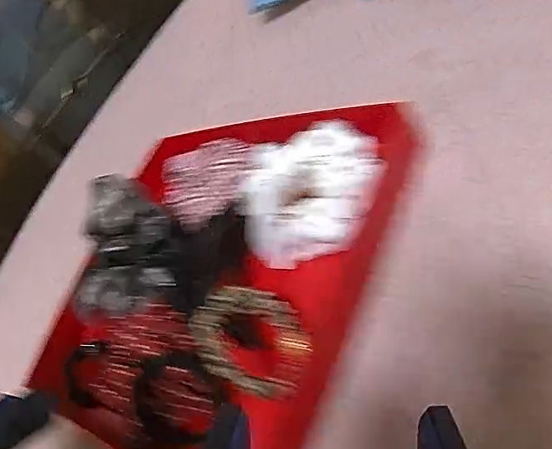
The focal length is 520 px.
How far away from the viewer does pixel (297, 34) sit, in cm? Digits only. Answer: 49.2
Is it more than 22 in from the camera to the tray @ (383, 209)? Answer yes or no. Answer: No
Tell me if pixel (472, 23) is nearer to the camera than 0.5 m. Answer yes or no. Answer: Yes
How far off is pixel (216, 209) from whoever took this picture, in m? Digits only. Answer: 0.331
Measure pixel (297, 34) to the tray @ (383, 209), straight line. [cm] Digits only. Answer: 29.2
